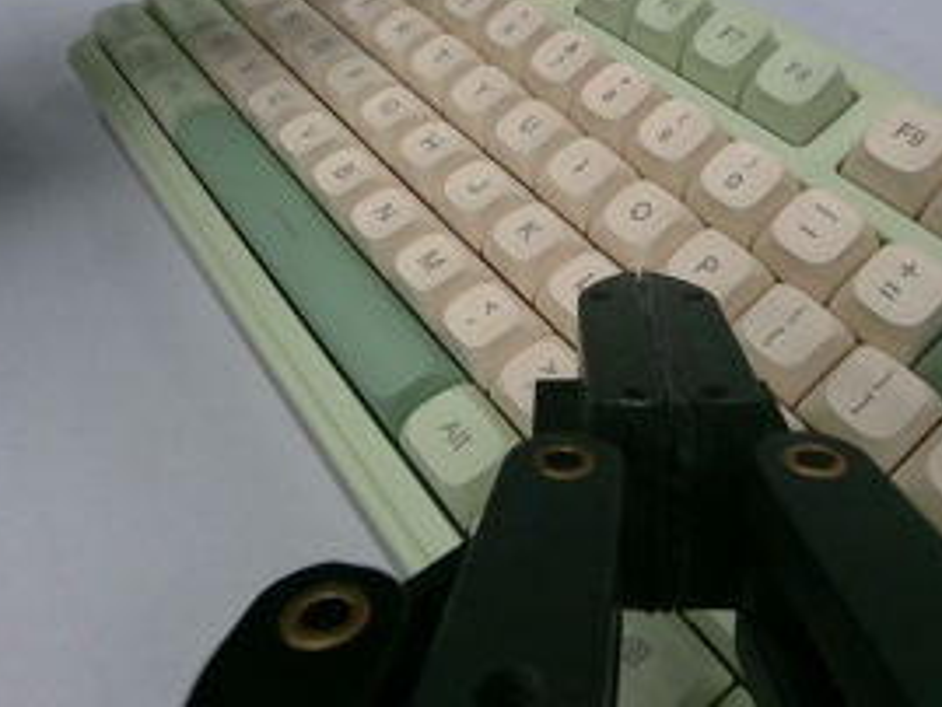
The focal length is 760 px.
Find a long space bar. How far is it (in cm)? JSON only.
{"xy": [390, 358], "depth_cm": 14.8}
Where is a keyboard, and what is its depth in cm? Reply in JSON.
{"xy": [474, 120], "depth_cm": 18.1}
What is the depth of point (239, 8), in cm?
22.8
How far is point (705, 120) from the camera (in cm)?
16.1
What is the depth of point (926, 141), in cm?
14.5
